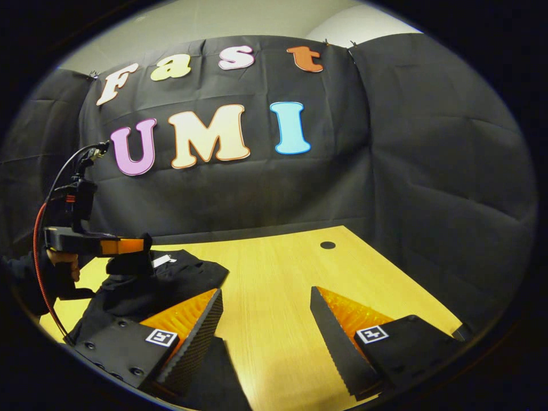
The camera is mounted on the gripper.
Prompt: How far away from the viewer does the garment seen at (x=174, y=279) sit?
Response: approx. 42.0 cm

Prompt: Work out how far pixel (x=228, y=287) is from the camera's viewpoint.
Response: approx. 40.5 cm

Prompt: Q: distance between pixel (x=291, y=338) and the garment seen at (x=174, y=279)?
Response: approx. 35.3 cm

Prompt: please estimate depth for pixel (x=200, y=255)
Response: approx. 57.5 cm

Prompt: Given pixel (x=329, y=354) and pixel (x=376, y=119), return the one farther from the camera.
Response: pixel (x=376, y=119)

